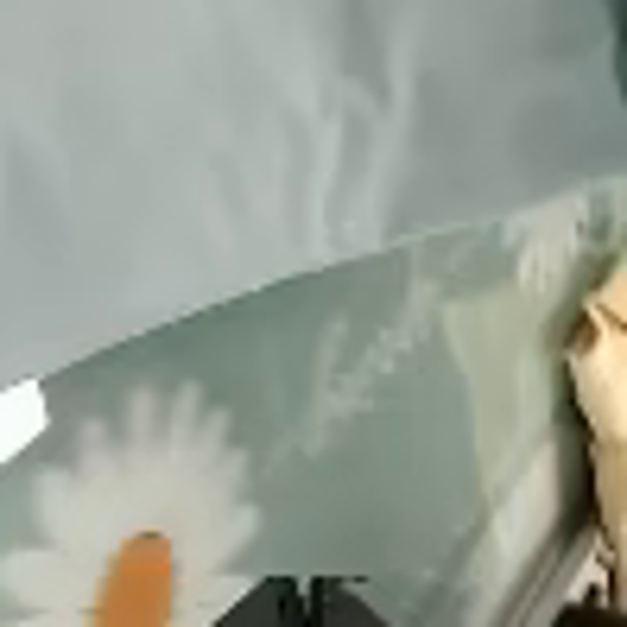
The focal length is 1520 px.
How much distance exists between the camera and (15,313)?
350 mm

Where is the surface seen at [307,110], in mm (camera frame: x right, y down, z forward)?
(-2, -60, 452)

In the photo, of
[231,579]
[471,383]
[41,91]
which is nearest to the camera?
[41,91]

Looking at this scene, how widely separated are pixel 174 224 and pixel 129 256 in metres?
0.020

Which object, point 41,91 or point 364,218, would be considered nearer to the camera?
point 41,91

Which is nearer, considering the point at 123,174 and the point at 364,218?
the point at 123,174

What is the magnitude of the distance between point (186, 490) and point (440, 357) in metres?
0.167

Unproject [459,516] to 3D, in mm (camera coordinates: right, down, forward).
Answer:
(57, 80, 593)

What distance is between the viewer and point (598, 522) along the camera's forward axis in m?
0.724

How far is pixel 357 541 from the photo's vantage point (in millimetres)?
516

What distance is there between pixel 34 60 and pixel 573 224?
1.219ft

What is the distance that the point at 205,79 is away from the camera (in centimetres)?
40.8

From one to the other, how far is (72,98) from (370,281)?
0.168 meters

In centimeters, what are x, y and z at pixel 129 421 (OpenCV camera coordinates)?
(-4.7, 2.8, 39.3)

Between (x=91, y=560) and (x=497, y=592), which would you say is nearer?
(x=91, y=560)

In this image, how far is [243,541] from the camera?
1.473 ft

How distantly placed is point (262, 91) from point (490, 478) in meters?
0.244

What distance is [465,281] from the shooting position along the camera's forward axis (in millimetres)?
574

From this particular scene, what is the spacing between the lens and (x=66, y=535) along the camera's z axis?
373mm

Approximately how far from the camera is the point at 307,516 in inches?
19.01

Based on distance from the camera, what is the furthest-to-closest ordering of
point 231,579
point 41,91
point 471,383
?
point 471,383
point 231,579
point 41,91

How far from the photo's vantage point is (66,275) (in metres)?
0.363

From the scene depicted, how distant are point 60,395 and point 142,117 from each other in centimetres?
7.4
